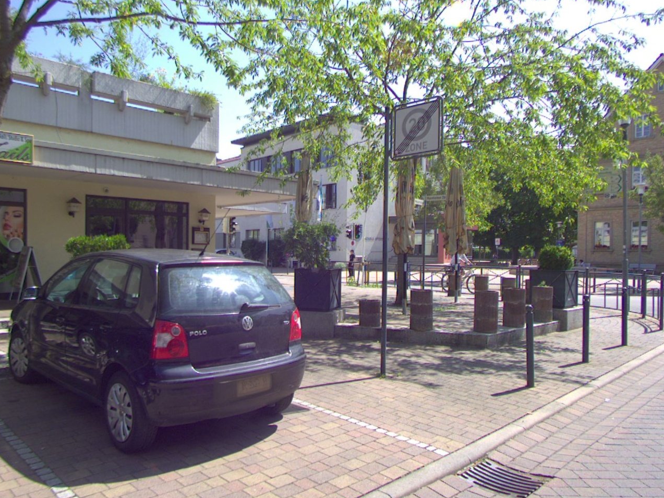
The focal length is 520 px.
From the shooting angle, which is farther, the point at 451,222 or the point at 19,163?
the point at 451,222

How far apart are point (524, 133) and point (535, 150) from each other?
1370 mm

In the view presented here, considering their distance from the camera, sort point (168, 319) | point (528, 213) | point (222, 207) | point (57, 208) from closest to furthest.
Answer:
point (168, 319)
point (57, 208)
point (222, 207)
point (528, 213)

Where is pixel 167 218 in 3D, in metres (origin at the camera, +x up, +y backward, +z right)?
(0.94, -15.95, -5.23)

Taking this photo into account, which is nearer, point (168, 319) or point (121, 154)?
point (168, 319)

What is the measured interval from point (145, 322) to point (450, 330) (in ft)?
18.5

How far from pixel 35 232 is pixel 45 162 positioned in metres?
2.47

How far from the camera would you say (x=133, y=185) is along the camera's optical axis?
1249 centimetres

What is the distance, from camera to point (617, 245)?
141 feet

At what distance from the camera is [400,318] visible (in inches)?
374

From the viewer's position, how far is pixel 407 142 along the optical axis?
642 centimetres

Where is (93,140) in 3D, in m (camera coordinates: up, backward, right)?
(2.56, -12.02, -5.80)

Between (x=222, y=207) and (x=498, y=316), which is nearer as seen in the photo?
(x=498, y=316)

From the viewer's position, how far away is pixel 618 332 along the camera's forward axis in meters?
9.74

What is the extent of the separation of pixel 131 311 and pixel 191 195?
35.1 ft

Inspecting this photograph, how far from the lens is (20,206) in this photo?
35.5 feet

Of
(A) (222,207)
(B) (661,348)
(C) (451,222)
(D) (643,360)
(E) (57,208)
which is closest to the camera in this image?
(D) (643,360)

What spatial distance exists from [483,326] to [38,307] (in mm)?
6234

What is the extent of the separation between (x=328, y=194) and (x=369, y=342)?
113 ft

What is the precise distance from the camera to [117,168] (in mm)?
10364

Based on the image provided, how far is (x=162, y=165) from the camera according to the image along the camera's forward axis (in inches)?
437

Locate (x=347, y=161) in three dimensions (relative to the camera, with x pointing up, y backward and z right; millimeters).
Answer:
(2299, -14342, 383)

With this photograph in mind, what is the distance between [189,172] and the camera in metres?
11.6
